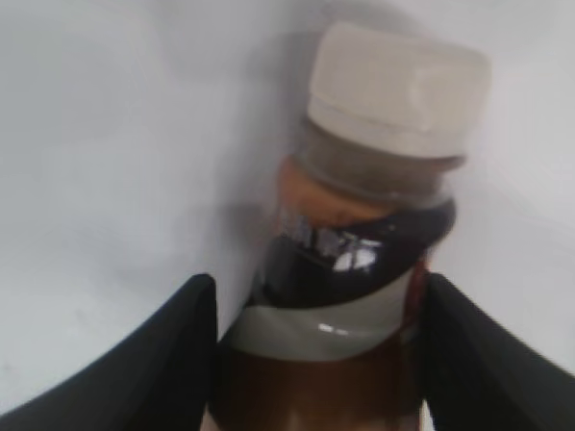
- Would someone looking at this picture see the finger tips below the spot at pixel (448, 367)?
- No.
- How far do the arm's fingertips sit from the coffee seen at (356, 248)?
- 3.6 centimeters.
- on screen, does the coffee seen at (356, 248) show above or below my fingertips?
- Above.
